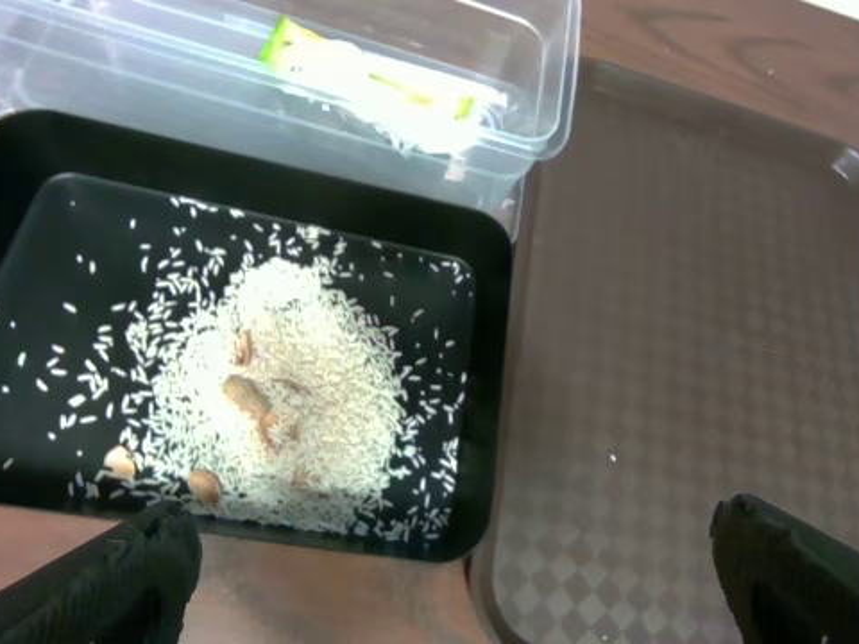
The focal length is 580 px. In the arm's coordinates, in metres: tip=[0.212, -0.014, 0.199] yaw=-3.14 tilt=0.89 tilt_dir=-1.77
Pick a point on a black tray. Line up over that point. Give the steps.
Black tray: pixel (51, 160)
Spot straight below the gripper: (342, 559)
Error right in the picture ≈ -0.173 m
Error up in the picture ≈ 0.195 m
Picture right, in the arm's axes = (cos(yaw), sin(yaw)) = (cos(-3.14), sin(-3.14)) = (-1.000, -0.002)
Picture up, in the arm's axes = (-sin(yaw), cos(yaw)) = (0.002, -1.000)
Move = error right × picture right + error up × picture up = -0.173 × (-1.000, -0.002) + 0.195 × (0.002, -1.000) = (0.173, -0.195) m
Target = tip + move = (0.212, -0.014) + (0.173, -0.195) = (0.385, -0.209) m
Distance to move = √(0.173² + (-0.195)²) = 0.261 m
Lined up before the move (within 0.02 m)? 0.261 ≥ 0.02, so no
